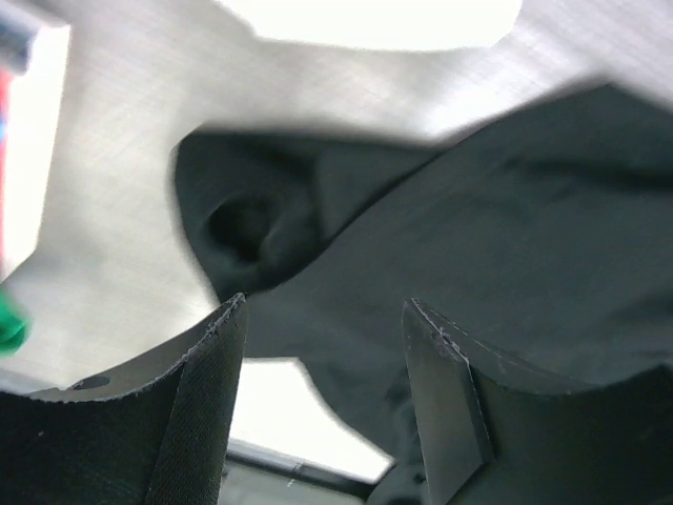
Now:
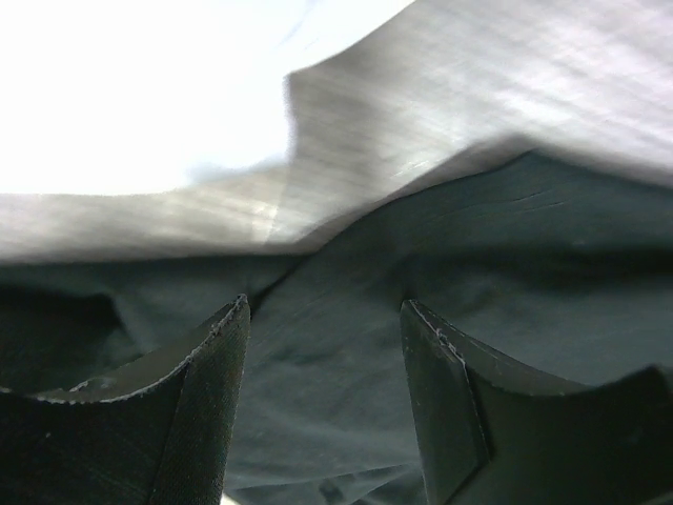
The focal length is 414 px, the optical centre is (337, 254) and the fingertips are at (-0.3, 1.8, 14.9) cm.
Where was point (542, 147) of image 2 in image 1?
[618, 82]
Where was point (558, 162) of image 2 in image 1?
[626, 95]
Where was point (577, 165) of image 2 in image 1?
[640, 99]
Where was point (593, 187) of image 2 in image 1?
[650, 116]
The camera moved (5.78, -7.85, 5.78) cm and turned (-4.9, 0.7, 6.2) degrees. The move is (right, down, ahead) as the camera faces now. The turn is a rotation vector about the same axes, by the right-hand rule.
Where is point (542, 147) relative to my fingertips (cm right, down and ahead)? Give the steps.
In image 1: (618, 82)
Lens distortion: small
Corrected for the turn = (618, 82) rotated by (4.9, -0.7, -6.2) degrees = (600, 10)
Parallax in y = 10 - 147 = -137 px
Pixels from centre = 10 - 254 = -244 px
Depth = (focal length * move down - pixels from centre * move ahead) / parallax = (414 * (-7.85) - (-244) * 5.78) / (-137) = (-3249.9 - (-1410.32)) / (-137) = -1839.58 / (-137) = 13.4 cm
Right of the camera = (x - centre x) * depth / focal length = (542 - 337) * 13.4 / 414 = 6.6 cm
Down from the camera = (y - centre y) * depth / focal length = (147 - 254) * 13.4 / 414 = -3.5 cm
Offset = (right, down, depth) - fingertips = (6.6, -3.5, 13.4) - (-0.3, 1.8, 14.9) = (6.9, -5.3, -1.5) cm
Would closing now pinch that exact spot? no
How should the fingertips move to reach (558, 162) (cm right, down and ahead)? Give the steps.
In image 1: (626, 95)
Lens distortion: small
Corrected for the turn = (626, 95) rotated by (4.9, -0.7, -6.2) degrees = (609, 23)
Parallax in y = 23 - 162 = -139 px
Pixels from centre = 23 - 254 = -231 px
Depth = (focal length * move down - pixels from centre * move ahead) / parallax = (414 * (-7.85) - (-231) * 5.78) / (-139) = (-3249.9 - (-1335.18)) / (-139) = -1914.72 / (-139) = 13.8 cm
Right of the camera = (x - centre x) * depth / focal length = (558 - 337) * 13.8 / 414 = 7.4 cm
Down from the camera = (y - centre y) * depth / focal length = (162 - 254) * 13.8 / 414 = -3.1 cm
Offset = (right, down, depth) - fingertips = (7.4, -3.1, 13.8) - (-0.3, 1.8, 14.9) = (7.7, -4.9, -1.1) cm
Would closing now pinch that exact spot? no
